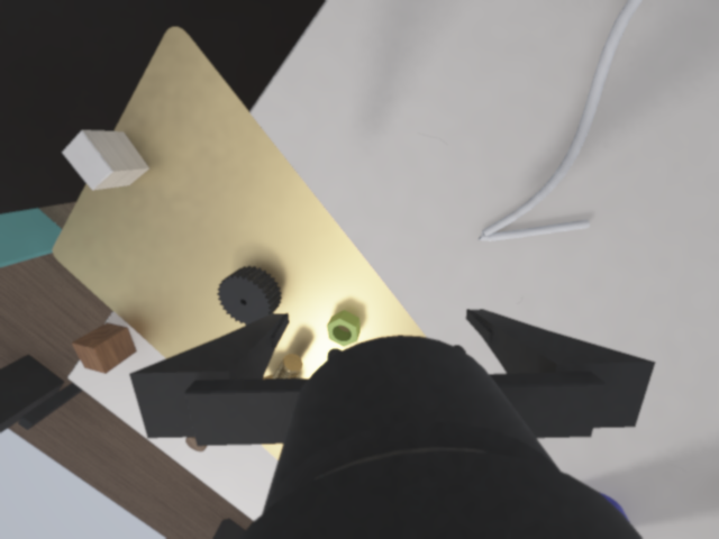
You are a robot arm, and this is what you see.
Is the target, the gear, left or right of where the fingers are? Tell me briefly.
With the gripper as reference, the gear sits to the left.
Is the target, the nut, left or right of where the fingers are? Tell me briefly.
With the gripper as reference, the nut sits to the left.
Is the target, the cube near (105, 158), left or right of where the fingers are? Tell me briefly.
With the gripper as reference, the cube near (105, 158) sits to the left.
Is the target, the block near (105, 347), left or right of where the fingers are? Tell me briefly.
With the gripper as reference, the block near (105, 347) sits to the left.
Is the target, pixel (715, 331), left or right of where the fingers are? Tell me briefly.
With the gripper as reference, pixel (715, 331) sits to the right.
